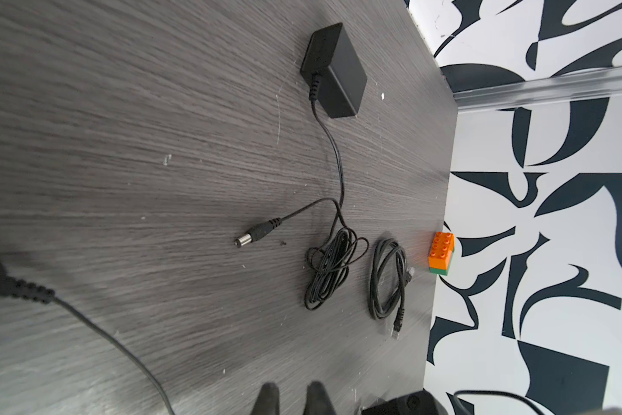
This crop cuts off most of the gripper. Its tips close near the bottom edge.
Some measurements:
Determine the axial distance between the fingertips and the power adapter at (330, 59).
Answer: Measured along the approach axis, the fingertips are short of the power adapter at (330, 59) by 16.0cm.
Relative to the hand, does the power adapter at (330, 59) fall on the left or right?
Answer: In the photo, the power adapter at (330, 59) is found to the right of the gripper.
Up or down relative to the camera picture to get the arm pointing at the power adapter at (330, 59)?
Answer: In image space, the end effector points at the power adapter at (330, 59) after moving up.
